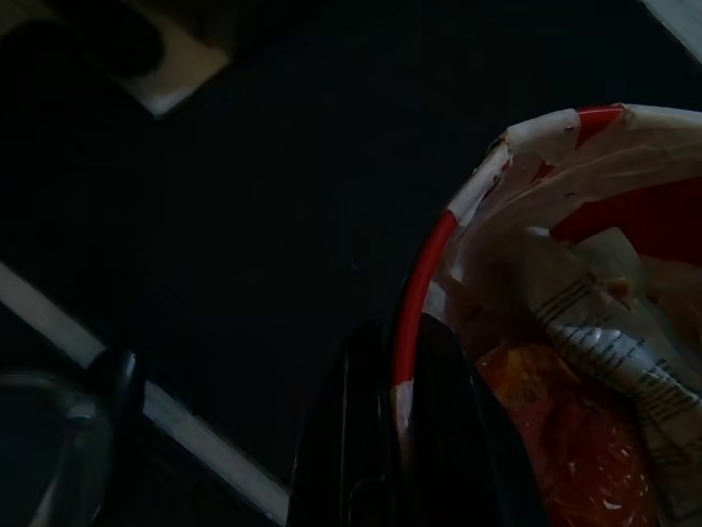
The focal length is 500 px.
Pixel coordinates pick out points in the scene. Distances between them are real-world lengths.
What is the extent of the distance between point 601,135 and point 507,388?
0.219 feet

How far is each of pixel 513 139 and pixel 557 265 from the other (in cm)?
5.0

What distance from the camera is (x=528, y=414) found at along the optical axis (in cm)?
13.0

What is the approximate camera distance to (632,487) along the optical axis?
12.5cm

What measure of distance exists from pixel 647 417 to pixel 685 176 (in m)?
0.061

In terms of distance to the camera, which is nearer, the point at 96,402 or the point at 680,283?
the point at 680,283

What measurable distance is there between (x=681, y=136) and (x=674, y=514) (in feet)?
0.313

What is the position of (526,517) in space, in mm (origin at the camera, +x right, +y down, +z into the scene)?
(22, 32, 62)

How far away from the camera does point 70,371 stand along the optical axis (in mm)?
608

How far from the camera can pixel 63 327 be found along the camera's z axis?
61.7 centimetres

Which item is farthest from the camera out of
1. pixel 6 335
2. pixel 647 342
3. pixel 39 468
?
pixel 6 335

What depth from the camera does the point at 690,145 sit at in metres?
0.107

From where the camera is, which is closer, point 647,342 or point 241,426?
point 647,342

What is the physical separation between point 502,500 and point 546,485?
0.240ft

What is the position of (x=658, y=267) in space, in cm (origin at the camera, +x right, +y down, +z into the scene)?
(8.9, 0.1, 14.3)

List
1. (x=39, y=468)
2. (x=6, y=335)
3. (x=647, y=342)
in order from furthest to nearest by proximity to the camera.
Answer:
(x=6, y=335) → (x=39, y=468) → (x=647, y=342)

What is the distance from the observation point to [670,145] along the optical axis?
107mm

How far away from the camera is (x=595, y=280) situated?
0.428 ft

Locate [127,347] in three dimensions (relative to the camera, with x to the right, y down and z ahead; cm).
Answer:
(-28.5, 10.6, 63.2)

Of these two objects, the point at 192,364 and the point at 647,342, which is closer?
the point at 647,342

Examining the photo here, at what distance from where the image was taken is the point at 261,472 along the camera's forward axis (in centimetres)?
65.0

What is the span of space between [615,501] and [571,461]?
0.013 meters

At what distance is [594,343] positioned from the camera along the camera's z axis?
0.128m
